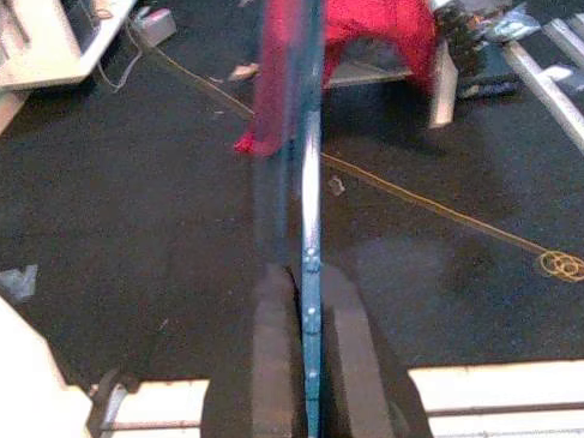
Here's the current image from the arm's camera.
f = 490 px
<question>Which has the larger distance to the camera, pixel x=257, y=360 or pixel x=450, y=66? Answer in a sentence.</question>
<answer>Depth comparison of pixel x=257, y=360 and pixel x=450, y=66: the farther is pixel x=450, y=66.</answer>
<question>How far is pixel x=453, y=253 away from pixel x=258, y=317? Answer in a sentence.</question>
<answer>The actual distance between pixel x=453, y=253 and pixel x=258, y=317 is close to 107.7 centimeters.</answer>
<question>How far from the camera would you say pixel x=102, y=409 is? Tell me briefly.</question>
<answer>Judging by eye, pixel x=102, y=409 is 79.4 centimeters from the camera.</answer>
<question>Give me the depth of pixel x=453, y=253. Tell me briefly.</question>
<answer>Pixel x=453, y=253 sits 109.1 centimeters from the camera.</answer>
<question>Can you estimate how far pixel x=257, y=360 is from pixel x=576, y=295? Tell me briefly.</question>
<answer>Between pixel x=576, y=295 and pixel x=257, y=360, the distance is 109.0 centimeters.</answer>
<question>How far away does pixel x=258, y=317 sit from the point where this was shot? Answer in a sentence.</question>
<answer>From the viewpoint of this photo, pixel x=258, y=317 is 7.7 centimeters away.</answer>
